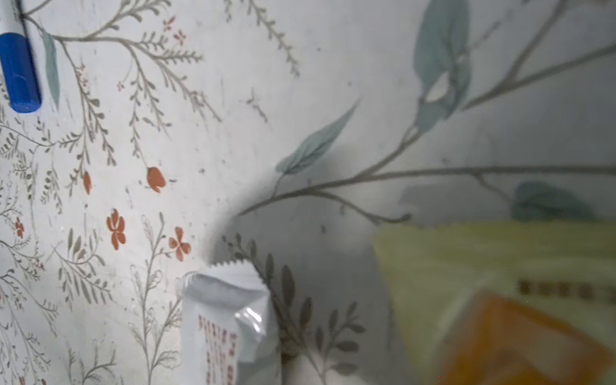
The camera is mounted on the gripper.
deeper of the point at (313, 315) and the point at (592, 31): the point at (313, 315)
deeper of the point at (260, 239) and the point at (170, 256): the point at (170, 256)
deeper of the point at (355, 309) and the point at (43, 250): the point at (43, 250)
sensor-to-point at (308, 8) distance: 4.2 inches
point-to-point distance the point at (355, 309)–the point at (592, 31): 2.7 inches
